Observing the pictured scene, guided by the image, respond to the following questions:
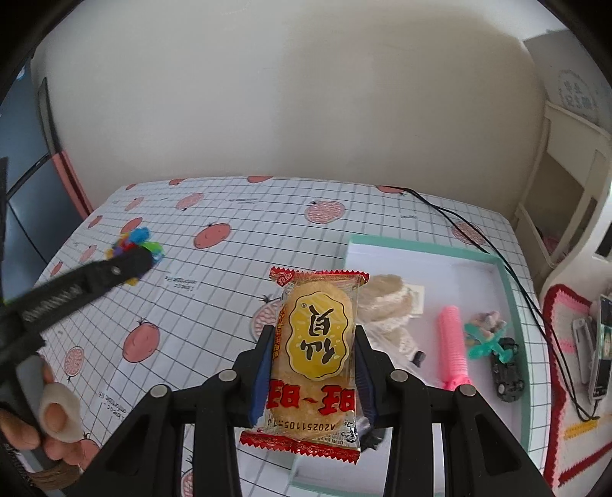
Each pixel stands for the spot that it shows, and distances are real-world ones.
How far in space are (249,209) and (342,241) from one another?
19.5 centimetres

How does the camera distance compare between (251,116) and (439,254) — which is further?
(251,116)

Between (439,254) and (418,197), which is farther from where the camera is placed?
(418,197)

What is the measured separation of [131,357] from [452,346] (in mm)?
391

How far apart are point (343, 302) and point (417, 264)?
0.225 meters

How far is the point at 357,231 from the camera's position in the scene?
14.10 inches

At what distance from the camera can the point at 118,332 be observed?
0.861 feet

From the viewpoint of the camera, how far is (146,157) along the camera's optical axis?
0.651m

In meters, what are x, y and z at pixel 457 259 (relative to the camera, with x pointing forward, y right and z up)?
(0.285, 0.206, 0.014)

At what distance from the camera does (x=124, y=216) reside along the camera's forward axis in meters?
0.502

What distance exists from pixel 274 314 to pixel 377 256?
155 millimetres

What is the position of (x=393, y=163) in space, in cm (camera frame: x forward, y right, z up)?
(47.6, 18.9, 24.2)

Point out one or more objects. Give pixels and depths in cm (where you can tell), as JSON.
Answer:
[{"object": "rice cracker packet", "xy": [318, 344], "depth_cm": 10.3}, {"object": "crocheted mat", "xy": [566, 310]}, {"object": "teal toy", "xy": [486, 336], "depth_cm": 18.9}, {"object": "black toy car", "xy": [507, 371]}, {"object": "pink hair roller", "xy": [453, 344], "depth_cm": 19.6}, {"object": "black cable", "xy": [478, 229]}]

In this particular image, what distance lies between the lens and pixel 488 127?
0.318 m

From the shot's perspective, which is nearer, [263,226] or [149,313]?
[149,313]

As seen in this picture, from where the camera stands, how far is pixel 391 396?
6.9 cm

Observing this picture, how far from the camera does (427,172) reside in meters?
0.460

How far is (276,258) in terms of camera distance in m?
0.333
